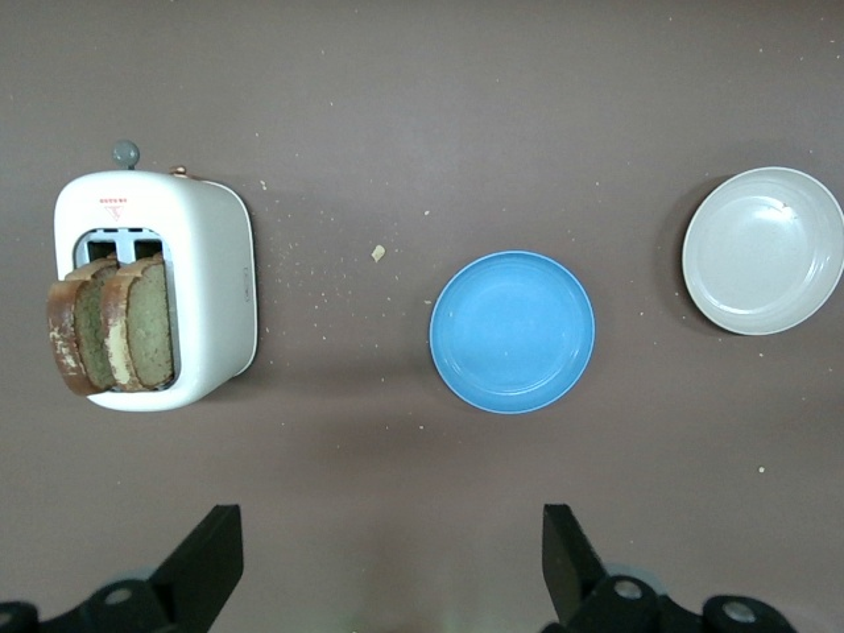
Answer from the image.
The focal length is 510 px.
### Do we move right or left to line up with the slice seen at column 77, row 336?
The slice seen at column 77, row 336? left.

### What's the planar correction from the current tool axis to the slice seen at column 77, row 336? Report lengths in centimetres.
The gripper should go 26.3 centimetres to the left and 3.0 centimetres up.

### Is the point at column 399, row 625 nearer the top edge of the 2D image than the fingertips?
No.

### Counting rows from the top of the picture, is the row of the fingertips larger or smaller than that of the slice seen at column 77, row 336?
The row number is larger for the fingertips.

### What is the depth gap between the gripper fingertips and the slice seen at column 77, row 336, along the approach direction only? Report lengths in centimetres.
It's 23.4 centimetres.

